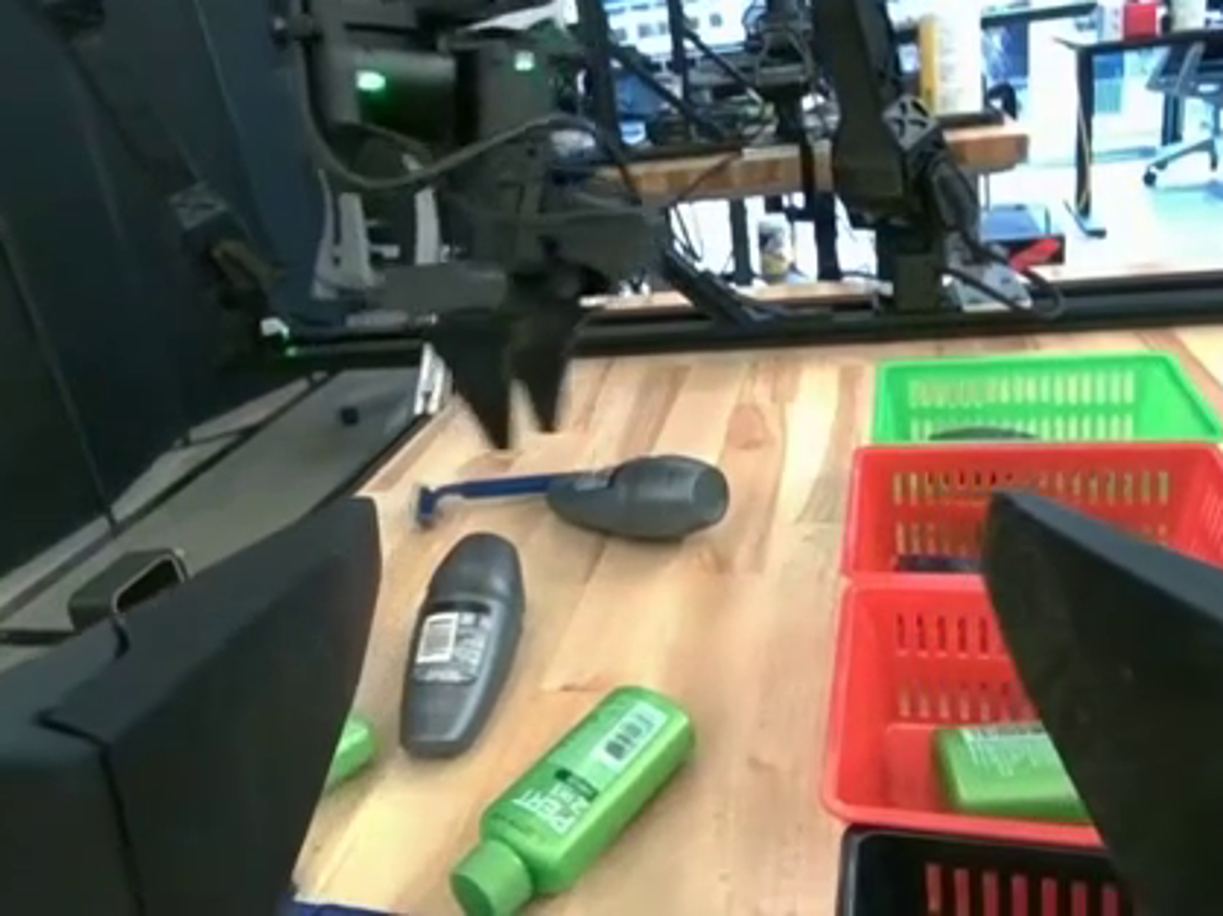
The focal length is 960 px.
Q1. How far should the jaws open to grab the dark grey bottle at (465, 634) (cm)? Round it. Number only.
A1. 4

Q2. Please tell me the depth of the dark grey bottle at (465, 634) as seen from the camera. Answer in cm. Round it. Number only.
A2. 40

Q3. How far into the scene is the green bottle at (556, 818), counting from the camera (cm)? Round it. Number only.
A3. 31

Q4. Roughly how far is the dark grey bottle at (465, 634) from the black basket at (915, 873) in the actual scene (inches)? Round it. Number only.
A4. 8

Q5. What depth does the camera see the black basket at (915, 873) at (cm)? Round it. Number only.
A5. 24

